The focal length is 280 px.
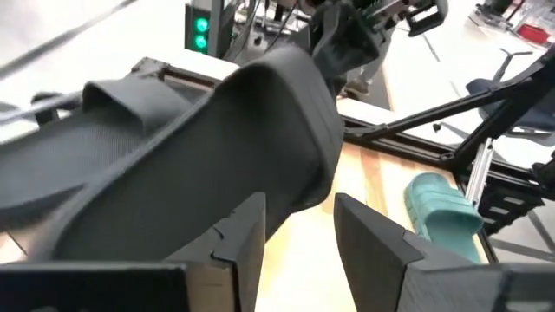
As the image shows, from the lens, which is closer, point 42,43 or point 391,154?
point 391,154

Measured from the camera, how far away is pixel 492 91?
509mm

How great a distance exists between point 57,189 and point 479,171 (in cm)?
68.8

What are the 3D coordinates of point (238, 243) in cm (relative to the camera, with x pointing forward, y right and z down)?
(6.5, -0.9, 2.0)

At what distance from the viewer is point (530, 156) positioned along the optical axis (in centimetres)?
237.8

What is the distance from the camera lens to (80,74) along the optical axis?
6.107 ft

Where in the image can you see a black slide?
(199, 148)

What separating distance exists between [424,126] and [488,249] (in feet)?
1.087

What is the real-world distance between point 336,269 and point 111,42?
2.526m

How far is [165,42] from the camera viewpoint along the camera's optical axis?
239.1 cm

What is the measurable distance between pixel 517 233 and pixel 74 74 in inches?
120.43

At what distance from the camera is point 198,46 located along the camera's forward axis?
2.015 m

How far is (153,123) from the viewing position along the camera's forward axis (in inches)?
9.45

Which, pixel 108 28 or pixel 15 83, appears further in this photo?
pixel 108 28

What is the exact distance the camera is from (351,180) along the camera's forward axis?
550mm

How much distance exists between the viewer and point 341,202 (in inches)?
3.80

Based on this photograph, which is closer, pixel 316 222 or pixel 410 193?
pixel 316 222

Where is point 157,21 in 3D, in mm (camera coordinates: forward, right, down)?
(2614, -1144, -1289)
